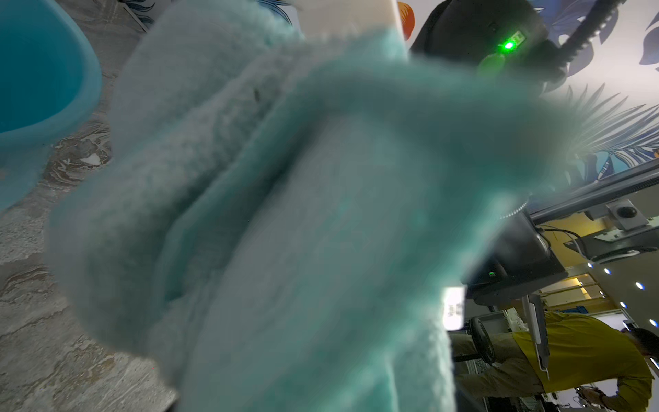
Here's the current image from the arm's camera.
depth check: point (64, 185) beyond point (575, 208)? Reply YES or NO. NO
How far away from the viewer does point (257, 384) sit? 0.046m
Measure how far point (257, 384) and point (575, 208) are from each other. 0.741m
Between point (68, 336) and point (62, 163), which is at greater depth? point (62, 163)
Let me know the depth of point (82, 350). 0.251m
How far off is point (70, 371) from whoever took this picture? 0.240m
